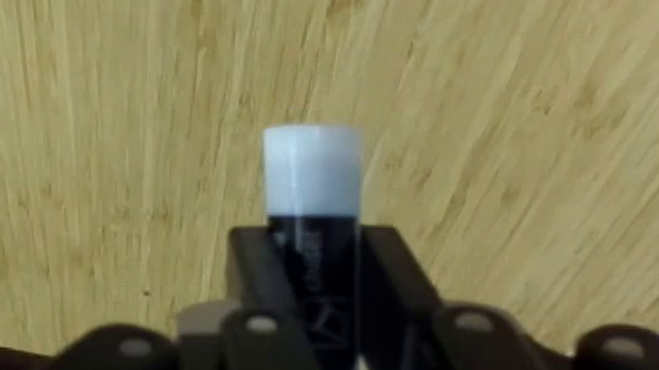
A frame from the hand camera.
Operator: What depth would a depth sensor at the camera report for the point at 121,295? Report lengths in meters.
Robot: About 0.602 meters.
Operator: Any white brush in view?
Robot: No.
